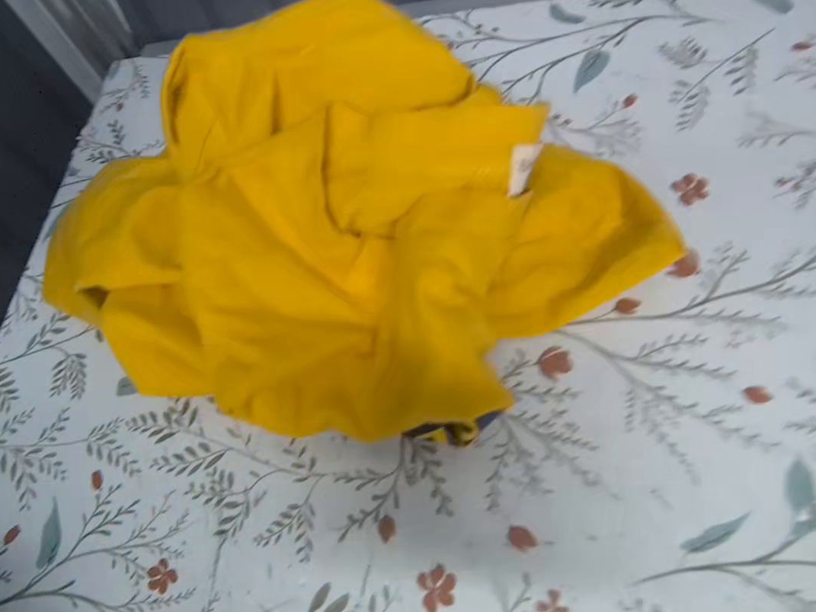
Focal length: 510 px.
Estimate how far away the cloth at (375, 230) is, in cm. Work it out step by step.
Real span ~ 17.0 cm
Opposite edges: (245, 422), (477, 81)
Apparent span = sqrt((477 - 245)**2 + (422 - 81)**2) = 412 px
Distance from the camera = focal length * real span / apparent span = 510 * 17.0 / 412 = 21.0 cm
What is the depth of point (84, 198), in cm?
26.2
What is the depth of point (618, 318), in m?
0.235
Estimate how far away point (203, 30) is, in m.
0.421
